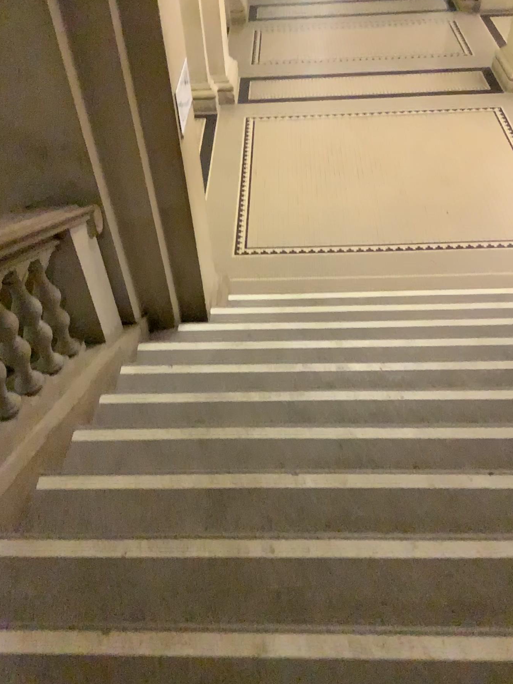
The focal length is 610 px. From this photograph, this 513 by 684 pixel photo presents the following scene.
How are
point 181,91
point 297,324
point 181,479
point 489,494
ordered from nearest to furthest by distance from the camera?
point 489,494 < point 181,479 < point 181,91 < point 297,324

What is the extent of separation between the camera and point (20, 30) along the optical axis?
7.83ft

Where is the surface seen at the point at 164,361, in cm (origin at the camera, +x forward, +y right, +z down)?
(325, -49, 11)

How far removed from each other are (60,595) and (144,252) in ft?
6.79

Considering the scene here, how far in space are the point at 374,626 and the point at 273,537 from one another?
435mm

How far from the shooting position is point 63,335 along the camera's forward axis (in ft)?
9.17

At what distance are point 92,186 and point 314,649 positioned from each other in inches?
88.7

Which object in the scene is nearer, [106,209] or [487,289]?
[106,209]

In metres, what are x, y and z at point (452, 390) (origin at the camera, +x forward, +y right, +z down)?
(2.78, 0.90, 0.22)

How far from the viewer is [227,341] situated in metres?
3.53

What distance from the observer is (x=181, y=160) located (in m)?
3.34

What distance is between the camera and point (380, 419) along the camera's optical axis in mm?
2552

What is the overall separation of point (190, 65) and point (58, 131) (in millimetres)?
960

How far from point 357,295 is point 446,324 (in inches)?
32.8

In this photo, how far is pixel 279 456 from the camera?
2288mm

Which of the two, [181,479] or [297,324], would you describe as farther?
[297,324]

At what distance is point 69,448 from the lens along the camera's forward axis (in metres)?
2.34

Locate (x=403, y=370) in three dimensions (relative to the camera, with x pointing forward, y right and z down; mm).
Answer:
(3038, 735, 142)

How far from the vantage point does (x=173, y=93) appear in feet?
10.1

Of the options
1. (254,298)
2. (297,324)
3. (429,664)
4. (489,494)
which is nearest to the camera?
(429,664)

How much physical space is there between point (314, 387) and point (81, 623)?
1598mm

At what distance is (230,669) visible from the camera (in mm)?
1389

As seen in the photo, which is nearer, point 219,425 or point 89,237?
point 219,425
